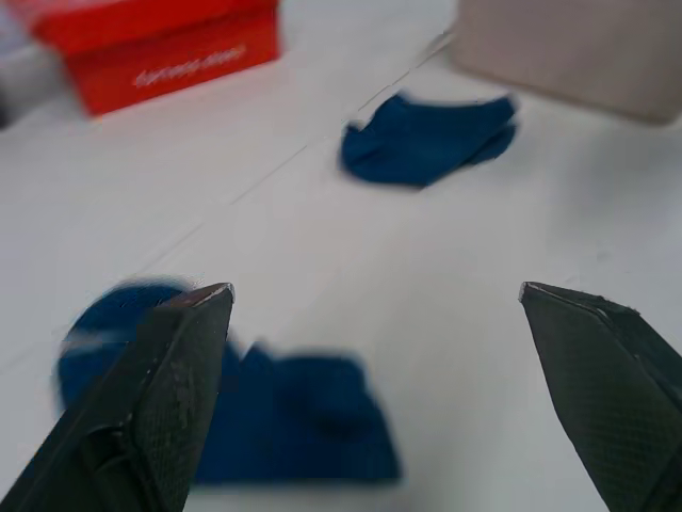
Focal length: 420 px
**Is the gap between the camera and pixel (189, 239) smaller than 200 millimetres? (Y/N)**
N

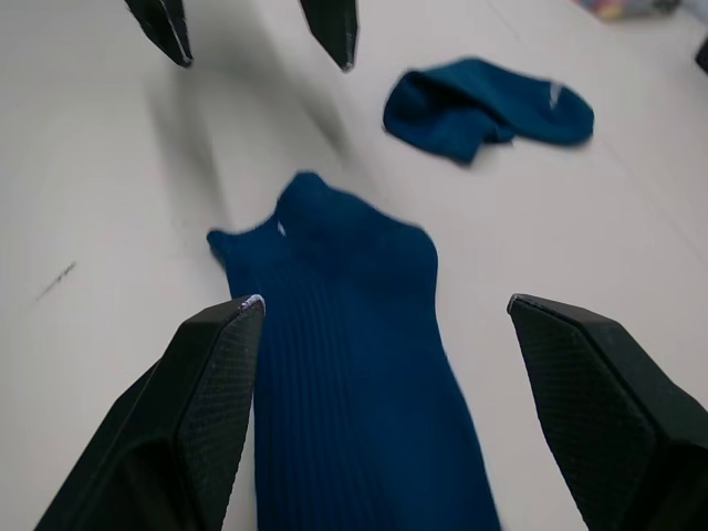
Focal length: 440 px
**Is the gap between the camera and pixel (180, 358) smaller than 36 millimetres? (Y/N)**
N

